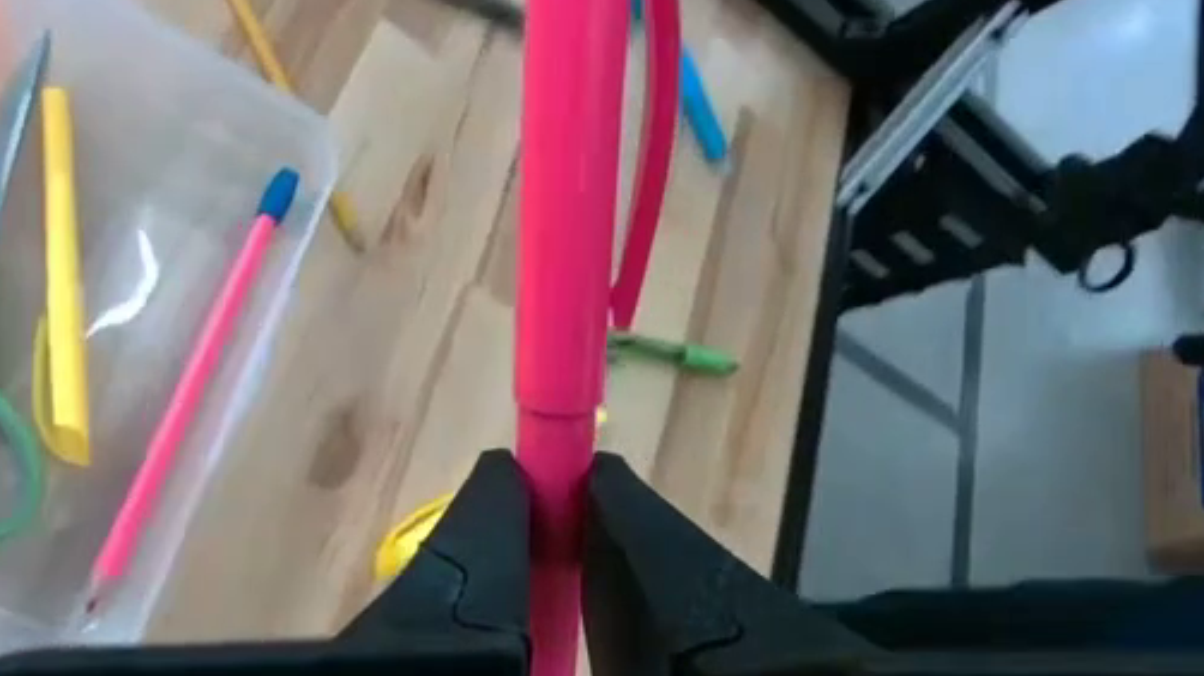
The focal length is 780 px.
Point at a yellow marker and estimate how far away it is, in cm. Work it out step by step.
Pixel: (58, 284)
Opposite edges: (52, 87), (62, 458)
Apparent span = sqrt((62 - 52)^2 + (458 - 87)^2) = 371 px
Actual span: about 13.5 cm
Distance = focal length * actual span / apparent span = 780 * 13.5 / 371 = 28.4 cm
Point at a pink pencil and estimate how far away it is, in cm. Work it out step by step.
Pixel: (193, 391)
Opposite edges: (91, 609), (291, 170)
Apparent span = sqrt((291 - 91)^2 + (609 - 170)^2) = 482 px
Actual span: about 18.1 cm
Distance = focal length * actual span / apparent span = 780 * 18.1 / 482 = 29.3 cm
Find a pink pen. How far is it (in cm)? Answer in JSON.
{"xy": [562, 188], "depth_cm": 8.5}
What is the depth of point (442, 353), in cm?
35.5
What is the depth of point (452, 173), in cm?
37.7
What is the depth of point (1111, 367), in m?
2.70
